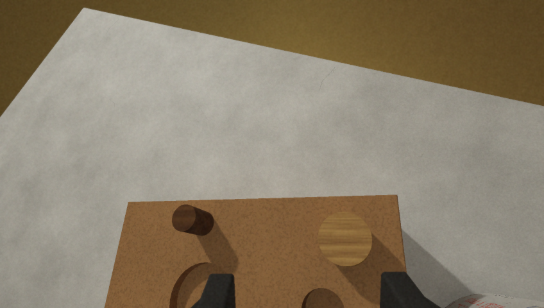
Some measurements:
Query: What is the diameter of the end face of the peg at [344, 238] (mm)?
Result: 23
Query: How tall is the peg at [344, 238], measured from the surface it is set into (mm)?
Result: 14
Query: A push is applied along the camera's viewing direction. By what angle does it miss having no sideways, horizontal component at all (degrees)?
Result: 28
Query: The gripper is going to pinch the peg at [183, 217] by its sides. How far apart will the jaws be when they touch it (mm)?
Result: 14
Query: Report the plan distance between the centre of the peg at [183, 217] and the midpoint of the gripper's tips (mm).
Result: 75
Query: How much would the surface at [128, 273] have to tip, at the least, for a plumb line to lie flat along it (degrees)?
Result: 90
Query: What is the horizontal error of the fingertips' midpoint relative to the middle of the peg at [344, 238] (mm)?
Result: 26
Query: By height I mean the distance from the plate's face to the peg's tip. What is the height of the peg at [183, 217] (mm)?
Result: 20
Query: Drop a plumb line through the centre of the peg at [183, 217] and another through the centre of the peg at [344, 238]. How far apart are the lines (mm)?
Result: 81
